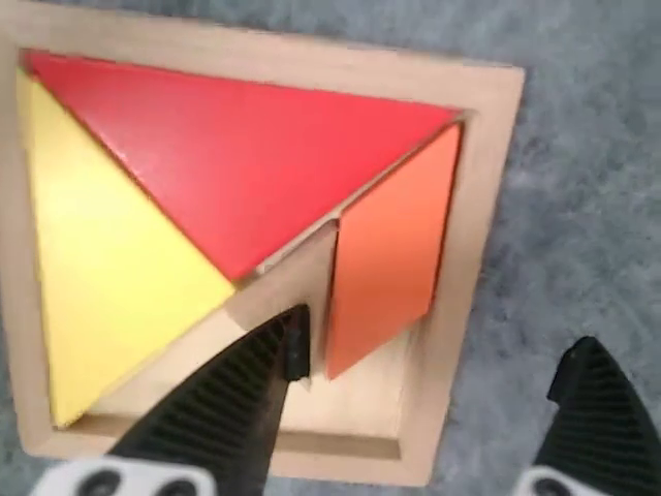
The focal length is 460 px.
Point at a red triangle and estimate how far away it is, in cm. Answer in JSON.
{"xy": [249, 166], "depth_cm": 11.3}
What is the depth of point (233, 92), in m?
0.107
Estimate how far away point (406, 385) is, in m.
0.140
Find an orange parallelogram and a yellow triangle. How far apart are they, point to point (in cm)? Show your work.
Orange parallelogram: pixel (387, 253), depth: about 12.0 cm
Yellow triangle: pixel (104, 259), depth: about 11.8 cm
Difference across the image: about 7.2 cm
Depth difference = 12.0 - 11.8 = 0.2 cm
Distance = sqrt(difference across the image^2 + depth difference^2) = sqrt(7.2^2 + 0.2^2) = 7.2 cm
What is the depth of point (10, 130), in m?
0.108
